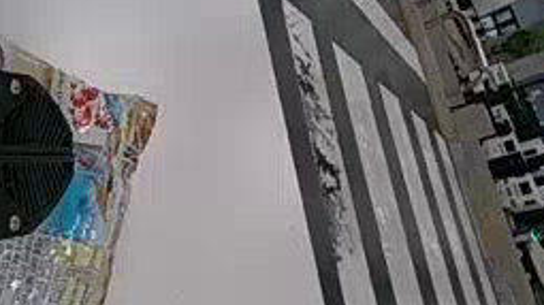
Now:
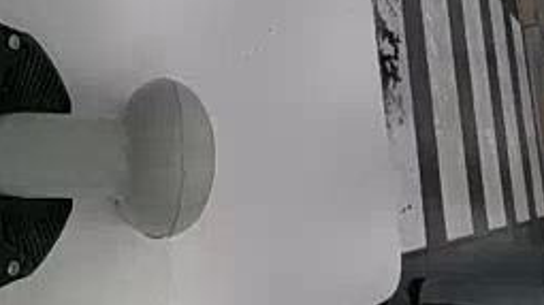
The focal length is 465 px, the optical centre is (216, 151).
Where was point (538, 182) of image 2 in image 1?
[488, 287]
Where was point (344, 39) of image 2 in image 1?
[289, 293]
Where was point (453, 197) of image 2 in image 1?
out of view
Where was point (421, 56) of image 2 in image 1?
[361, 184]
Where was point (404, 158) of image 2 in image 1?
[358, 288]
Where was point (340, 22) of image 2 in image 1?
[283, 276]
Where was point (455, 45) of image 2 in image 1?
[390, 167]
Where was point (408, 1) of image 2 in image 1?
[343, 133]
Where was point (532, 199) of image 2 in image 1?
out of view
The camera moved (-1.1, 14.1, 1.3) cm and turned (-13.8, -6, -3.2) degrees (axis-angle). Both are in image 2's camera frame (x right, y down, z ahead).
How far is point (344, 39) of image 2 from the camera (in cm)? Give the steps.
Same point in image 1: (289, 293)
Lens distortion: small
With the camera's turn undone = (289, 293) rotated by (13.8, 6, 3.2) degrees = (331, 184)
Disparity in y = 184 - 39 = 145 px
Pixels from centre = 184 - 151 = 33 px
Depth = (focal length · move down - pixels from centre · move ahead) / disparity = (465 · 14.1 - 33 · 1.3) / 145 = (6556.5 - 42.9) / 145 = 6513.6 / 145 = 44.9 cm
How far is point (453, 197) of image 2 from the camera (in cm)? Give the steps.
Same point in image 1: out of view, so can't triangulate
Estimated depth ≈ 294.0 cm
